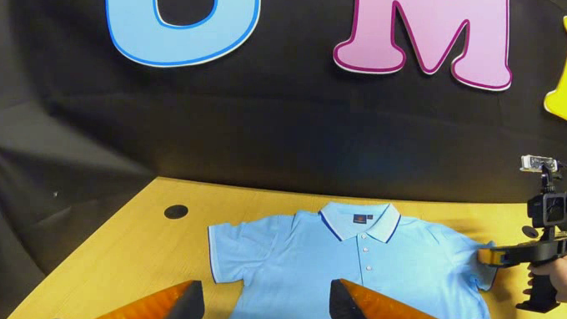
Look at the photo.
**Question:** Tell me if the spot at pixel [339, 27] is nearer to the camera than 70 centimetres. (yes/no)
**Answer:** Yes.

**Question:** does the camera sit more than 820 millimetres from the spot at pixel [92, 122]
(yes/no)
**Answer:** No.

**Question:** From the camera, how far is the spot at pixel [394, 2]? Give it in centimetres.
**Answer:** 30.7 centimetres.

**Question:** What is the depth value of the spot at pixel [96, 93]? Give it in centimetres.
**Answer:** 44.9 centimetres.

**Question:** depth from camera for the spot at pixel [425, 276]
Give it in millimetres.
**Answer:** 348 millimetres.

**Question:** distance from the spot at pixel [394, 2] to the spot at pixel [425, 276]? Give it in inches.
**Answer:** 19.0 inches.

